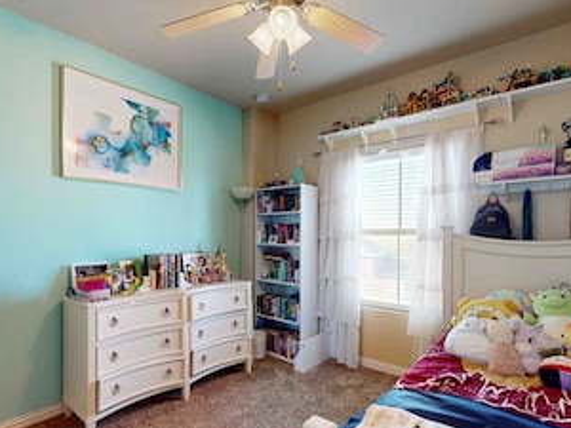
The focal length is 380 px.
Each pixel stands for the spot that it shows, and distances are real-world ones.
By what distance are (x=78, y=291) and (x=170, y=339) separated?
68cm

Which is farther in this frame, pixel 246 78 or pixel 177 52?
pixel 246 78

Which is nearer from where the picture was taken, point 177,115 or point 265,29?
point 265,29

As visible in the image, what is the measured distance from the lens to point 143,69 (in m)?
2.86

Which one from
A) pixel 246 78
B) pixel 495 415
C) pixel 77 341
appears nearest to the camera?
pixel 495 415

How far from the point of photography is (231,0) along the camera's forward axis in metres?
2.14

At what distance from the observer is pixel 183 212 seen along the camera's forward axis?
10.4 ft

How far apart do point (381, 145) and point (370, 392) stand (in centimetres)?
193

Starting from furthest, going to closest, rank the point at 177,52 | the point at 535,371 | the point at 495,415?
1. the point at 177,52
2. the point at 535,371
3. the point at 495,415

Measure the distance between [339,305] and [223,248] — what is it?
3.88ft

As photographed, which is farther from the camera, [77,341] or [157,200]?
[157,200]

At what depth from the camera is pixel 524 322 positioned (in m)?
1.90

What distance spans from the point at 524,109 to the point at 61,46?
9.94 ft

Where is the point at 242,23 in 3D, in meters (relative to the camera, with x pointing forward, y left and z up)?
(2.38, 0.29, 1.15)

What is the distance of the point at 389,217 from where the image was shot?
323cm

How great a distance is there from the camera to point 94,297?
2240mm

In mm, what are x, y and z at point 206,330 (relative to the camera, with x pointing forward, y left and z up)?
(2763, 624, -893)

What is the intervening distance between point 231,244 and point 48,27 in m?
2.18

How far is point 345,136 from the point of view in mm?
3392

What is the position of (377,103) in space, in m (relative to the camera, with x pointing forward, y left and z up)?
(3.32, -0.74, 0.90)

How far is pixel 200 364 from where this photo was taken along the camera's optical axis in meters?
2.69

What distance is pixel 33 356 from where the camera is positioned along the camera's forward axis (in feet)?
7.11

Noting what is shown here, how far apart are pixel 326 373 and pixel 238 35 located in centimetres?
260
